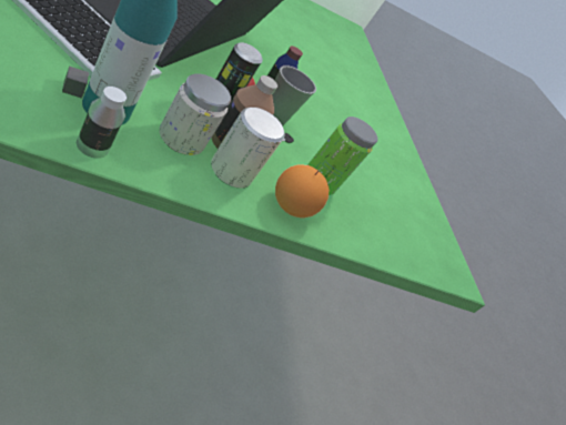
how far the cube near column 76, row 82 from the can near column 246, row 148 Approximately 10.6 inches.
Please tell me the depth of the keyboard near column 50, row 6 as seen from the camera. 33.1 inches from the camera.
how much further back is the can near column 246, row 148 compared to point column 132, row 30 Around 4.3 inches deeper.
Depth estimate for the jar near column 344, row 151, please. Depth: 34.1 inches.
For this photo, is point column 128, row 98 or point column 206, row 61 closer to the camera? Point column 128, row 98, I think.
